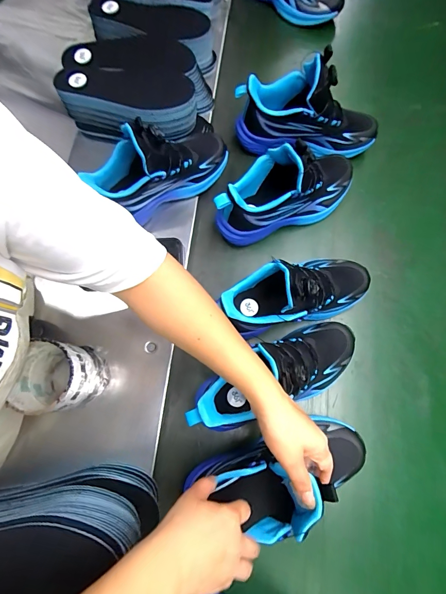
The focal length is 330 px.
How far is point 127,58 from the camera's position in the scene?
0.563 metres

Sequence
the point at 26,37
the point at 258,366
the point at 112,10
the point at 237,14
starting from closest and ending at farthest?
the point at 258,366 → the point at 112,10 → the point at 237,14 → the point at 26,37

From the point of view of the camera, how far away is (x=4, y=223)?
216 millimetres

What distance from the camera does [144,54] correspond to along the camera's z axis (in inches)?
22.01

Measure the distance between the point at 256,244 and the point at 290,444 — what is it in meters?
0.335

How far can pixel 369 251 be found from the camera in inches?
22.16

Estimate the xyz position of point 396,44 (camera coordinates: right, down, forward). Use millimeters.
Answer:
(392, -570, 736)

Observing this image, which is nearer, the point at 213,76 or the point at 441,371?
the point at 441,371

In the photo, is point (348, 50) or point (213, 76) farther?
point (348, 50)

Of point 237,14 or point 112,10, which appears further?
point 237,14

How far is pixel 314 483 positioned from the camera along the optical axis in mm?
333

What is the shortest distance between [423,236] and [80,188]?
0.554 meters

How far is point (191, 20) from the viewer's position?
564 millimetres

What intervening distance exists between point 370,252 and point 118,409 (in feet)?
1.725

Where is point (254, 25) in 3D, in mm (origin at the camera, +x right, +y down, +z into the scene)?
(69, -602, 724)

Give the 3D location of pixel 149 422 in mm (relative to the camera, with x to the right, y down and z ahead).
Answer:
(-134, 229, 593)

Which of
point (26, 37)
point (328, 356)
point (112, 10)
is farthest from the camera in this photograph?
point (26, 37)

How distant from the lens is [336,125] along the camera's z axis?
54.4cm

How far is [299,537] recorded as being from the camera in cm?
33.0

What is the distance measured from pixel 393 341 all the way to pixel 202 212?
0.382m

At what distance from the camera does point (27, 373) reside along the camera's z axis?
1.341ft

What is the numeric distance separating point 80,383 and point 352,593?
18.65 inches

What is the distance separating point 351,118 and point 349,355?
0.419m
